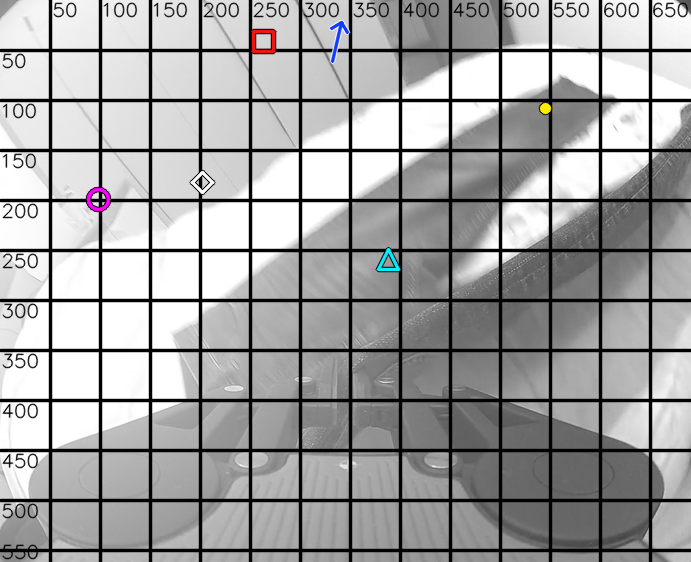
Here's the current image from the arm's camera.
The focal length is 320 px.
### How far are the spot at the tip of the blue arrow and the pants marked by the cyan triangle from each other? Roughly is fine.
About 1724 millimetres.

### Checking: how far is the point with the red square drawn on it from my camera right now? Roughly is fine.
About 1260 millimetres.

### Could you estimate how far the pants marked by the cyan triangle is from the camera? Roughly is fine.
About 408 millimetres.

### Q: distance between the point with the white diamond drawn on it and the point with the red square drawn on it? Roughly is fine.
About 879 millimetres.

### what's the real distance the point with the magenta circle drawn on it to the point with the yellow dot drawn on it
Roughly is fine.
About 2107 millimetres.

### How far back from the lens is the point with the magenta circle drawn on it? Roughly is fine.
About 1389 millimetres.

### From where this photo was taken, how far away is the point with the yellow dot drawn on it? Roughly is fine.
About 503 millimetres.

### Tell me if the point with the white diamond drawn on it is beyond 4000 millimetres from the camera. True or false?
False.

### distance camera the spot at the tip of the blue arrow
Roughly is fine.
About 1323 millimetres.

